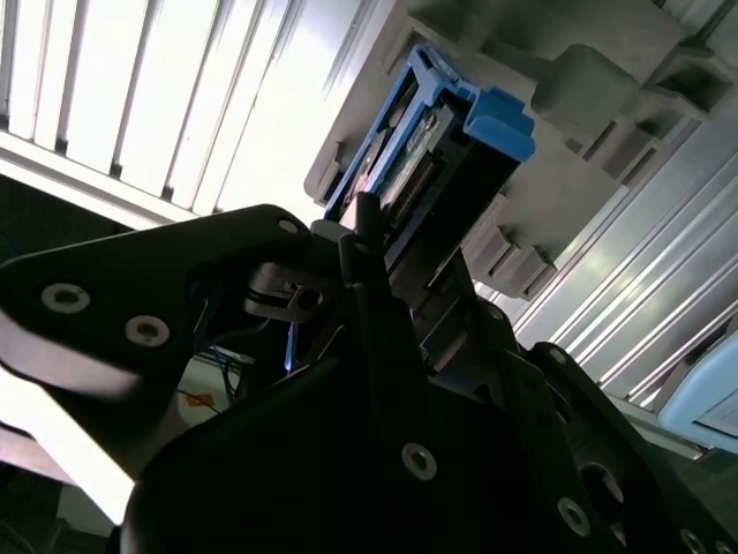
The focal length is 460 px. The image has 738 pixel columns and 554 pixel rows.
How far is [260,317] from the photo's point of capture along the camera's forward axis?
0.365 feet

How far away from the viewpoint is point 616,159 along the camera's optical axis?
1.035 ft

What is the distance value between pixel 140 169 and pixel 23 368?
31.4cm

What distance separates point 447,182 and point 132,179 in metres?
0.300

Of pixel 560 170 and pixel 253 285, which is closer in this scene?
pixel 253 285

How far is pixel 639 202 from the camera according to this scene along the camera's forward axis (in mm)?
351

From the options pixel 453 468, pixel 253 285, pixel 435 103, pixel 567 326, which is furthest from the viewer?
pixel 567 326

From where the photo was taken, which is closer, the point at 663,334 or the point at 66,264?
the point at 66,264

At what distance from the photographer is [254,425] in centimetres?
6.9

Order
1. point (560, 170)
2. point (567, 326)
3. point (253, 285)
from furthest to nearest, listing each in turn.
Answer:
point (567, 326), point (560, 170), point (253, 285)

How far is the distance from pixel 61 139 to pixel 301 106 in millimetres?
180

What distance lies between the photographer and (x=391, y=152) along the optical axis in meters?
0.163

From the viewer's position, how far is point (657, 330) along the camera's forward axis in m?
0.419

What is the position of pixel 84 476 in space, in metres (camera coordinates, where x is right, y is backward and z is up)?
(-0.044, -0.070, -0.031)

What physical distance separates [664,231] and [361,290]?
1.181 feet

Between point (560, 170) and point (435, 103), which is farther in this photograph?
point (560, 170)

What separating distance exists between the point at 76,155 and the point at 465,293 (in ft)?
1.093

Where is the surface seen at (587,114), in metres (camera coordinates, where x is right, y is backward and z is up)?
(0.086, -0.177, 0.062)

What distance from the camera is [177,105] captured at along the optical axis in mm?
317

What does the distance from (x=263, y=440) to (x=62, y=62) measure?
34.5 centimetres

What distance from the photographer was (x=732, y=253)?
374 mm

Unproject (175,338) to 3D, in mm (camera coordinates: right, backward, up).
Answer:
(-30, -72, -10)

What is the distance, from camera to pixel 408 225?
13.8cm
